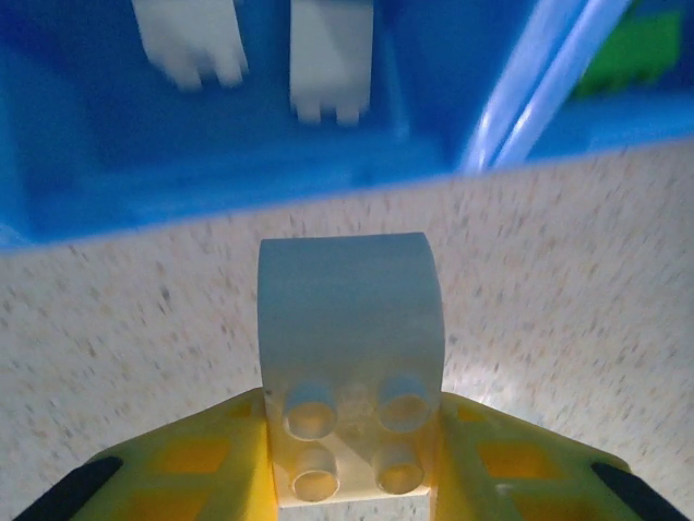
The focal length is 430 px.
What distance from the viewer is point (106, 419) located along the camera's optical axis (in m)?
0.191

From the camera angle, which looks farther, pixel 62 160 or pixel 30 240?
pixel 62 160

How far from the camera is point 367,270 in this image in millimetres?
79

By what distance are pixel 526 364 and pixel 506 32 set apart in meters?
0.173

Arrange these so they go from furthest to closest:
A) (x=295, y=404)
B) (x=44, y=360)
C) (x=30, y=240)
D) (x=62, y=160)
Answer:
(x=44, y=360)
(x=62, y=160)
(x=30, y=240)
(x=295, y=404)

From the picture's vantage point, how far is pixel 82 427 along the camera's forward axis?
0.624ft

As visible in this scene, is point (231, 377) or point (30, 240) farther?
point (231, 377)

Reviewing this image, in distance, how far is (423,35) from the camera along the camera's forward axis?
14.2 centimetres

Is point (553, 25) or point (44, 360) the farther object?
point (44, 360)

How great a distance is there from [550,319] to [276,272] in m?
0.183

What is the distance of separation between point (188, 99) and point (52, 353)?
124 millimetres

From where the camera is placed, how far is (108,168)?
6.72 inches

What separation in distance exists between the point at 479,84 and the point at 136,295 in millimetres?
159

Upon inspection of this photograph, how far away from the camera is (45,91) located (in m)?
0.145

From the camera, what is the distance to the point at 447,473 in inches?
2.53

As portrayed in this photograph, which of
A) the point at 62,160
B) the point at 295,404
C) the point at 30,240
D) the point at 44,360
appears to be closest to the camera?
the point at 295,404

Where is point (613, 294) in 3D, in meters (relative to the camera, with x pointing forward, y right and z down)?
(0.220, 0.139, 0.018)

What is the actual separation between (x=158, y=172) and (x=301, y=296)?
12.8cm

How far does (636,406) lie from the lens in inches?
9.17

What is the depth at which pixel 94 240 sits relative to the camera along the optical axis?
7.03 inches

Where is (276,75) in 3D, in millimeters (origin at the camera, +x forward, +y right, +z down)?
(176, -29, -77)

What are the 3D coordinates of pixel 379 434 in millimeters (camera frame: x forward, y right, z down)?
(78, 6, 32)

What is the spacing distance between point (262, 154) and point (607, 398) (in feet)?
0.722
